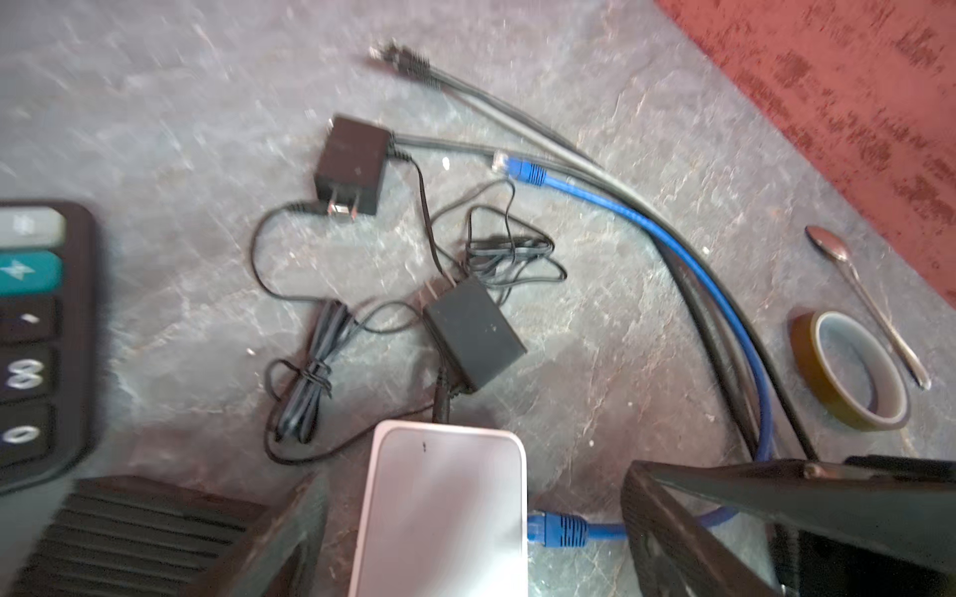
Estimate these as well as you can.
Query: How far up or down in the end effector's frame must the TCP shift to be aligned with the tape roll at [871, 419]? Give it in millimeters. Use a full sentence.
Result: The up/down offset of the tape roll at [871, 419] from the tool axis, in gripper coordinates, is 98 mm down.
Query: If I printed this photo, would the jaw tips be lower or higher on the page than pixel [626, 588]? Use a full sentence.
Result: In the photo, the jaw tips appear higher than pixel [626, 588].
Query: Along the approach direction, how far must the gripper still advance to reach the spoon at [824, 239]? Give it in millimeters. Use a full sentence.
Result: The approach-axis offset between the TCP and the spoon at [824, 239] is 265 mm.
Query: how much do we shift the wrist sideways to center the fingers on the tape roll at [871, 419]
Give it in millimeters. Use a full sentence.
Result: The left/right displacement of the tape roll at [871, 419] relative to the tool tip is 293 mm right.
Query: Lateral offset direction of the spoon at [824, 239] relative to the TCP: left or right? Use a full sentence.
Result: The spoon at [824, 239] is positioned to the gripper's right.
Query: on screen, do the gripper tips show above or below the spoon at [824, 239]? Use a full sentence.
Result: In the image, the gripper tips are below the spoon at [824, 239].
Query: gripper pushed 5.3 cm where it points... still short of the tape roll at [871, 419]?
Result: yes
